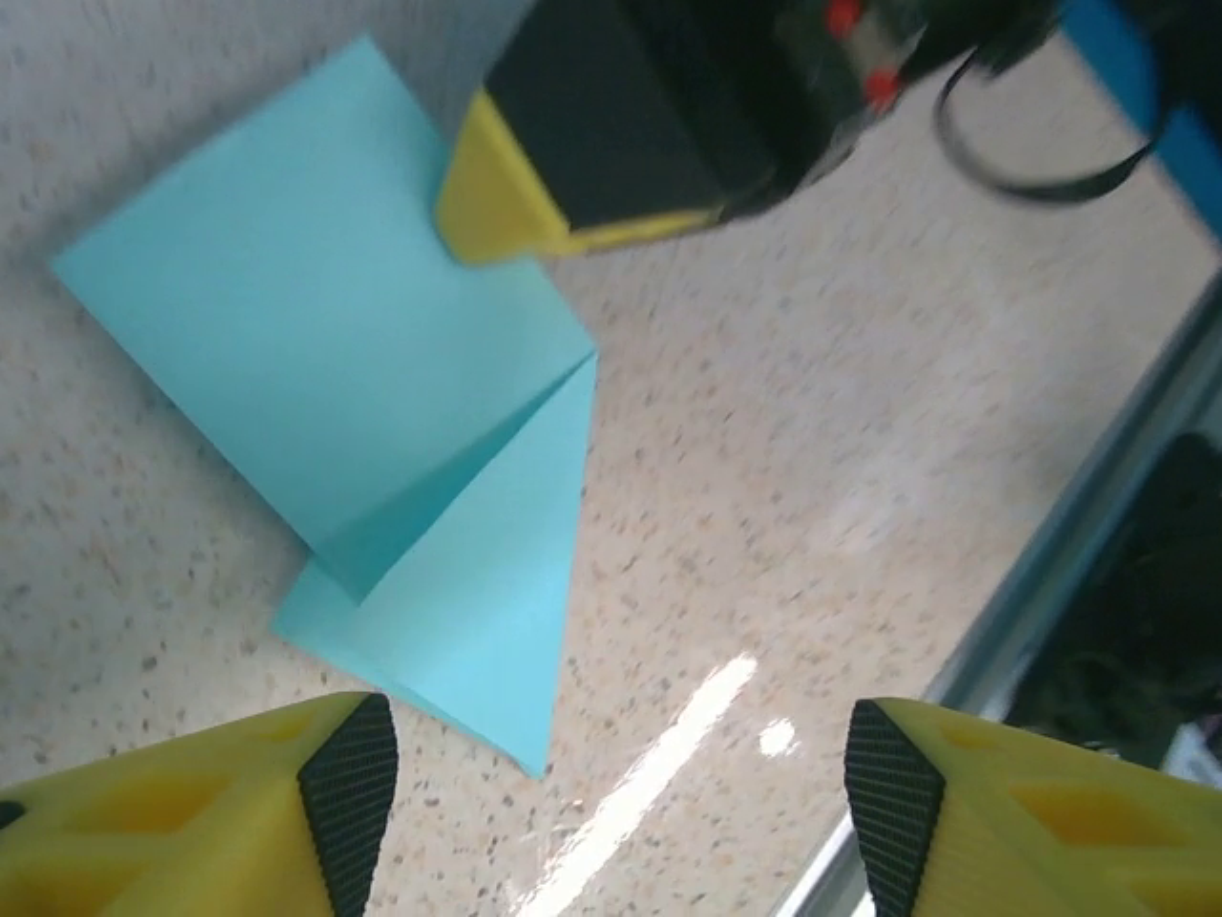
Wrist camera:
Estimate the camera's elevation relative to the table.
It's 238 millimeters up.

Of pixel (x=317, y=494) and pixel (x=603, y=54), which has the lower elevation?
It's pixel (x=317, y=494).

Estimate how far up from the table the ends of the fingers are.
The tips are 147 millimeters up.

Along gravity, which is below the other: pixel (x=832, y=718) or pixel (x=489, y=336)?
It's pixel (x=832, y=718).

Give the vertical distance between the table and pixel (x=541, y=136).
Its height is 108 millimeters.

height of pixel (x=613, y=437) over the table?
It's 0 millimeters up.

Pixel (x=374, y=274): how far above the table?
It's 58 millimeters up.

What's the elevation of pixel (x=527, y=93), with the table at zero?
Its height is 110 millimeters.

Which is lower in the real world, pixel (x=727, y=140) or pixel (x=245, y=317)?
Pixel (x=245, y=317) is lower.

